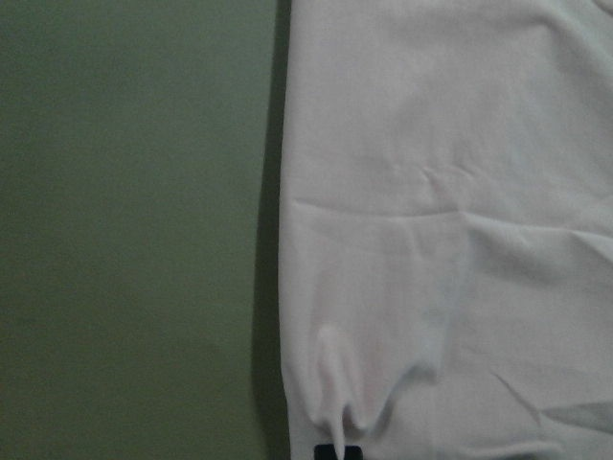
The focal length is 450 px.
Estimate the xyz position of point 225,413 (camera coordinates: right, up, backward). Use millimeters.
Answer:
(-29, -65, -161)

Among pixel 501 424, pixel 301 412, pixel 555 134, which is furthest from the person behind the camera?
pixel 555 134

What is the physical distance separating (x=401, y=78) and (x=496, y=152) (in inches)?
2.05

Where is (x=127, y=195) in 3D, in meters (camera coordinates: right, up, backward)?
(-0.065, 0.014, -0.162)

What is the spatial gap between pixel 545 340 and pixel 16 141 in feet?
0.719

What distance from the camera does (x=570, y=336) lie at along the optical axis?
190 mm

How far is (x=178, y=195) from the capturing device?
16.5cm

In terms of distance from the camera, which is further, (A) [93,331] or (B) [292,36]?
(B) [292,36]

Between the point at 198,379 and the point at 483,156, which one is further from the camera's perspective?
the point at 483,156

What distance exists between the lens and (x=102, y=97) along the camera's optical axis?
0.535 feet

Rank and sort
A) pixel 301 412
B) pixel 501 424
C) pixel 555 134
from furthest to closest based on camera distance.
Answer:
pixel 555 134 → pixel 501 424 → pixel 301 412

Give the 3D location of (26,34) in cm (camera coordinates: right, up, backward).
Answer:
(-10.1, 7.2, -16.0)

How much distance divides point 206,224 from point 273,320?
0.044 metres

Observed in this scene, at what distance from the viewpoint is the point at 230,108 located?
17.2 centimetres

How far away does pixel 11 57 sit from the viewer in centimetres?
15.8

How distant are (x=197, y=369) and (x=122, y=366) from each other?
26mm

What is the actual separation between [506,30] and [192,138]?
0.480 ft

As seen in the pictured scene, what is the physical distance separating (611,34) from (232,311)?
219mm

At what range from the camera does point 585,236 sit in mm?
198

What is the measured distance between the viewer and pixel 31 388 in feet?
0.492

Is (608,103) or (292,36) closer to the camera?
(292,36)

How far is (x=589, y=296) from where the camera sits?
0.195 metres

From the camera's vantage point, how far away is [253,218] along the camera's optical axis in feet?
0.557
